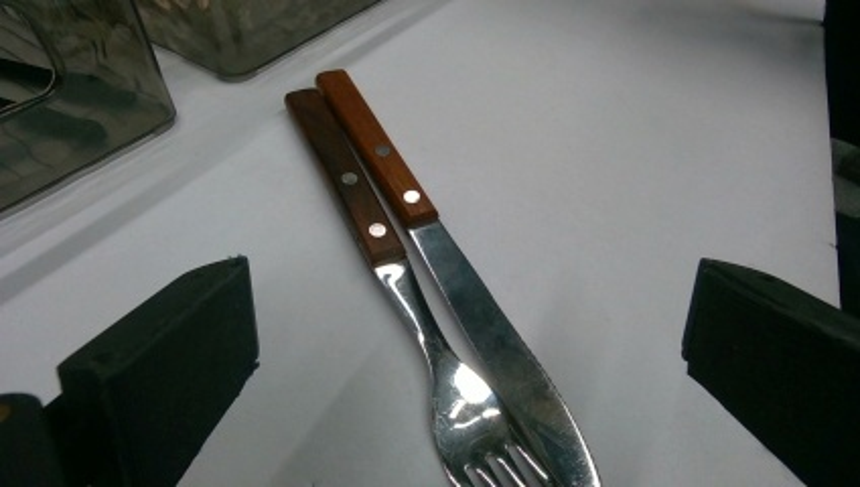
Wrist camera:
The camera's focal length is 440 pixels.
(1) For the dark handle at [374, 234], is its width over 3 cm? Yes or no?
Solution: no
